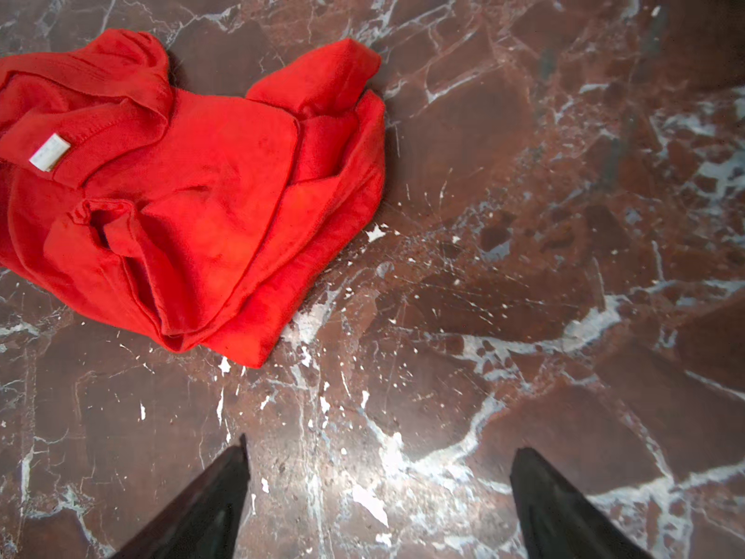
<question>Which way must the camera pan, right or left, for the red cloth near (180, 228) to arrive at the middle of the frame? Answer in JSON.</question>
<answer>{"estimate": "left"}</answer>
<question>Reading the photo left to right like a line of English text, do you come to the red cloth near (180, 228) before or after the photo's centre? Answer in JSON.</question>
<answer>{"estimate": "before"}</answer>
